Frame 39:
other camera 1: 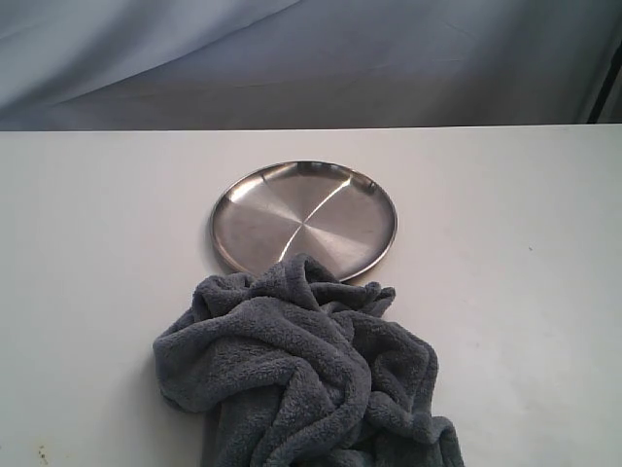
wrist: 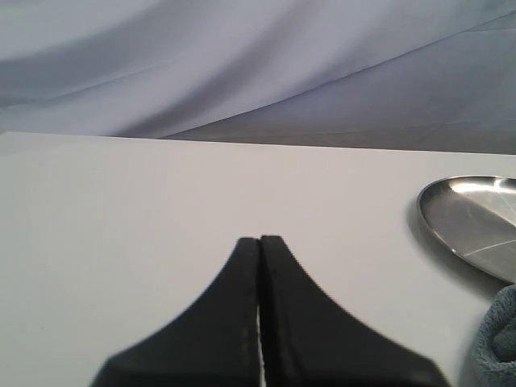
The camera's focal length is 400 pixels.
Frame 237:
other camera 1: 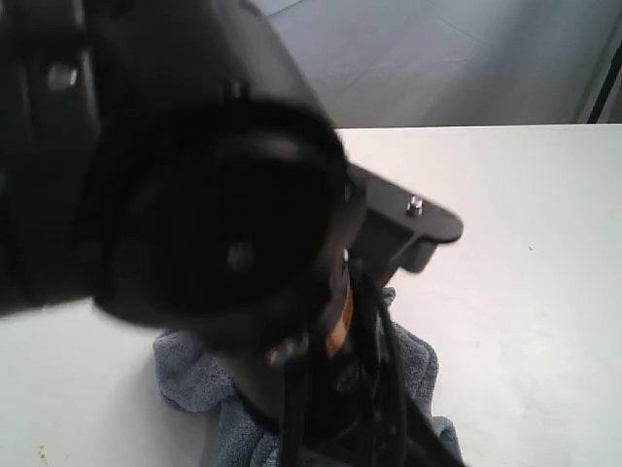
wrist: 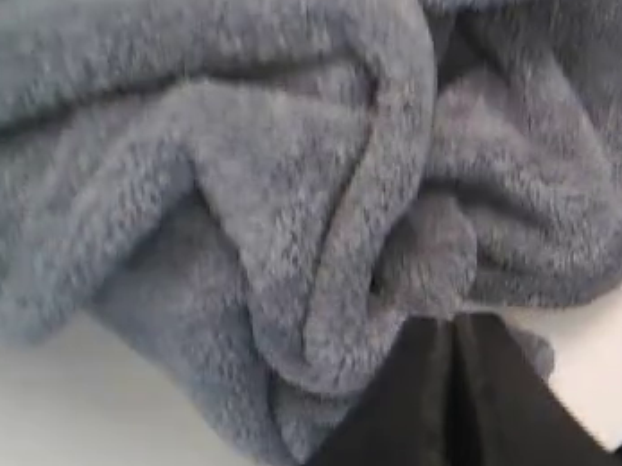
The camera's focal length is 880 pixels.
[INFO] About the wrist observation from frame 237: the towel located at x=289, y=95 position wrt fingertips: 3.9 cm left, 1.7 cm up, 10.4 cm forward
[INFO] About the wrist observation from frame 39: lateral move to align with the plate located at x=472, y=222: 25.7 cm right
